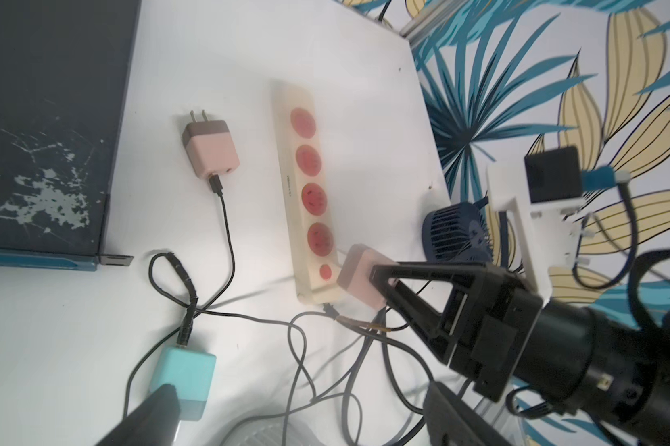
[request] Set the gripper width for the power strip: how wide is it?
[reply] ~4.9 cm
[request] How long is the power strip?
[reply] ~24.7 cm
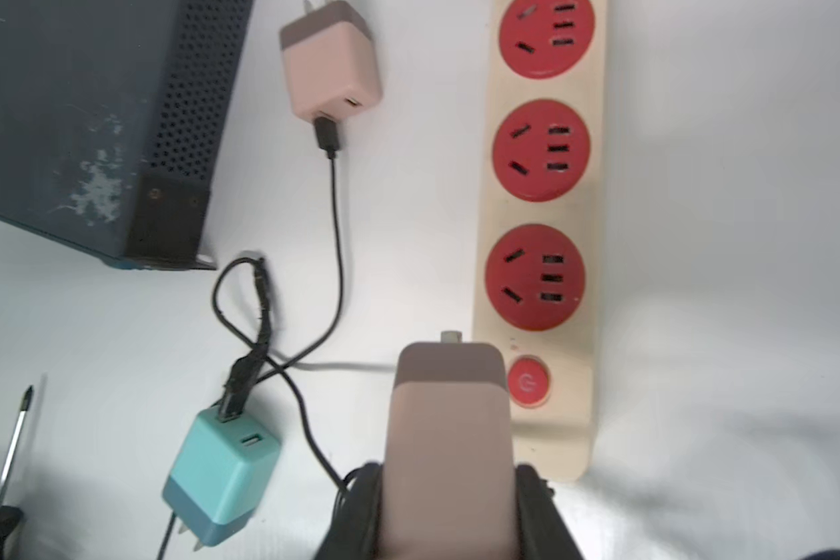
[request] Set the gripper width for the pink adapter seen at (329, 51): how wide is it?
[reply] ~4.5 cm
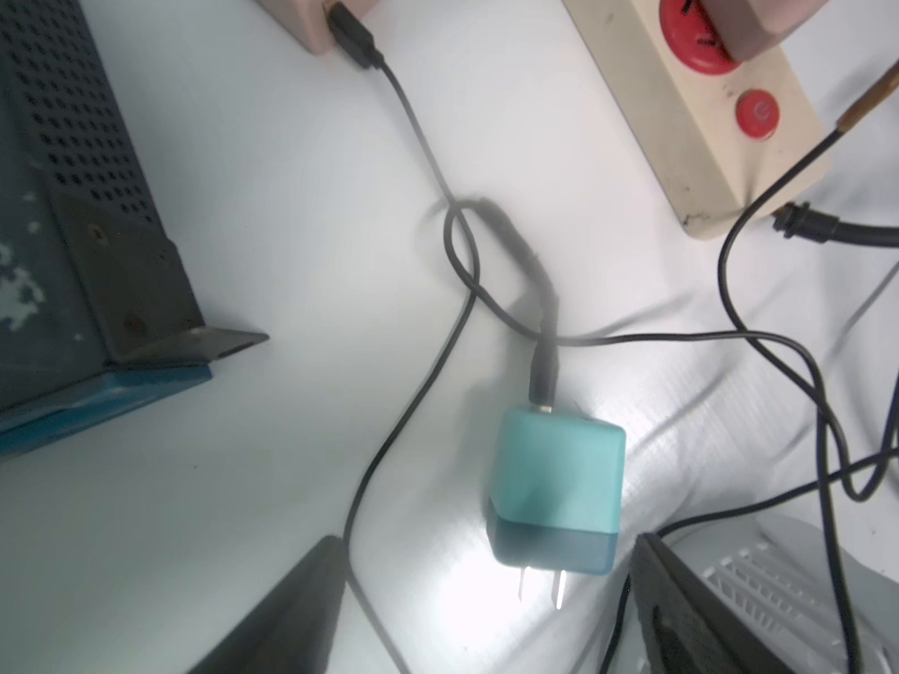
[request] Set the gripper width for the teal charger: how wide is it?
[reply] ~4.3 cm
